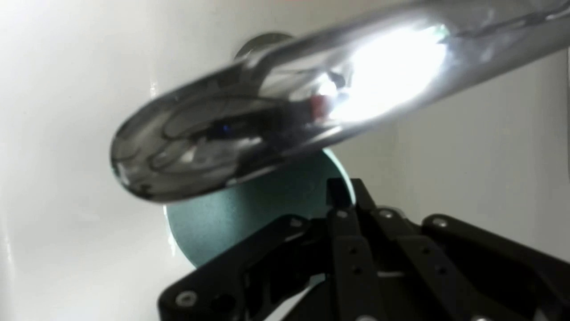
Which is closest to the camera between the spot at (448, 203) and the grey cup near (209, 232)? Answer: The grey cup near (209, 232)
Report the depth value at the spot at (90, 242). Answer in cm. Answer: 37.9 cm
What's the z-distance of the spot at (406, 200) from the camera in cm? Answer: 40.1 cm
The spot at (358, 200) to the grey cup near (209, 232), how far in cm? Answer: 8.0 cm
What's the camera's distance to the spot at (30, 48) in cm? Answer: 36.2 cm
